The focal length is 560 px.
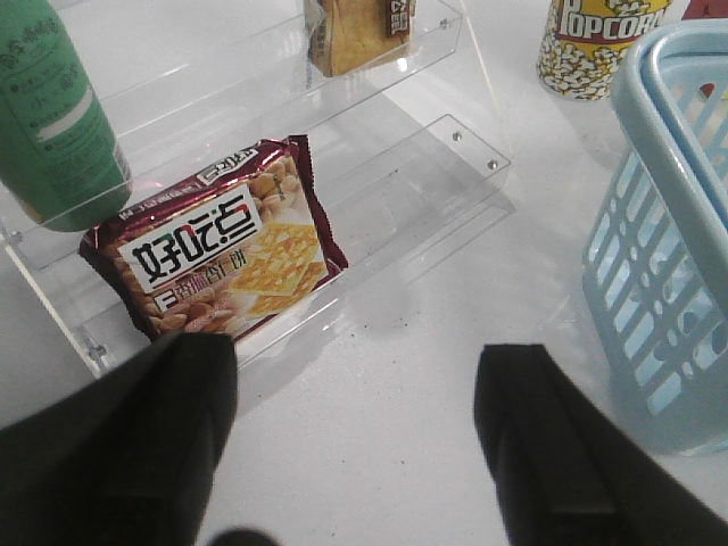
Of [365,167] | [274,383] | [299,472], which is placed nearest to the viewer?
[299,472]

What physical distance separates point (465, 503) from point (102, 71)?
534 millimetres

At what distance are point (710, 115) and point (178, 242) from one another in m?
0.341

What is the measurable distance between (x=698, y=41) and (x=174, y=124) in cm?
43.1

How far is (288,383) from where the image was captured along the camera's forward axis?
38.9cm

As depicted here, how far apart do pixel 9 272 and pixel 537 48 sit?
0.551 metres

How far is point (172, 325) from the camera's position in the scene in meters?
0.346

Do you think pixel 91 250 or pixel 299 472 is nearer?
pixel 91 250

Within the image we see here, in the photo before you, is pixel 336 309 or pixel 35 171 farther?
pixel 336 309

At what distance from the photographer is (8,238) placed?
0.304 meters

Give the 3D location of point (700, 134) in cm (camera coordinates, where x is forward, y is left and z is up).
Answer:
(37.2, -22.2, 7.5)

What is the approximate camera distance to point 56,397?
382mm

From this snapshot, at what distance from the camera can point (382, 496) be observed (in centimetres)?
34.7

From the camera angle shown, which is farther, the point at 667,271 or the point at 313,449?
the point at 313,449

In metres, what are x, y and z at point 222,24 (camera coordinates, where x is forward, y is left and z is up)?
(0.634, 0.161, 0.252)

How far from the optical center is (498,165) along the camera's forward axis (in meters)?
0.513

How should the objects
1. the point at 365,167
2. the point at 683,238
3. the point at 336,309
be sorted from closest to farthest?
the point at 683,238 < the point at 336,309 < the point at 365,167

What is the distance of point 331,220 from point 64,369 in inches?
8.92

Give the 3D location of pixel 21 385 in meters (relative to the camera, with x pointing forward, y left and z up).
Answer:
(0.387, 0.237, -0.094)

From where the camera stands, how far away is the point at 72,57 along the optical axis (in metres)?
0.278

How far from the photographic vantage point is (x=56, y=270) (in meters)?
0.438

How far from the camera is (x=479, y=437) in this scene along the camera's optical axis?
0.112 metres

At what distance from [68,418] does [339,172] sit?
1.439ft
